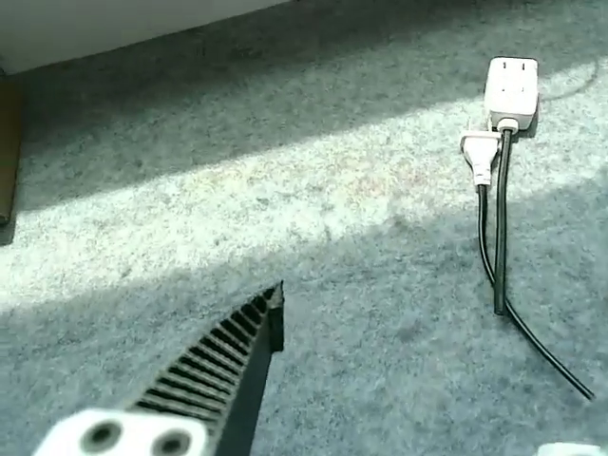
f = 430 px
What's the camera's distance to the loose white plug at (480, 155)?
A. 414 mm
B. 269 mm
B
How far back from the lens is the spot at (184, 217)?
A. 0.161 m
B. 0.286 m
B
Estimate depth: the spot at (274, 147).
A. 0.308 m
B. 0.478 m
A
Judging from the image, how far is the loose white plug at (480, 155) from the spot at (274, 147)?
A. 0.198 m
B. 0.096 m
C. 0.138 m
C
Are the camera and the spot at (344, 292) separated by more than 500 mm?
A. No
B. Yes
A
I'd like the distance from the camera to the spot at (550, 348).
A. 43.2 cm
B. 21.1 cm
B
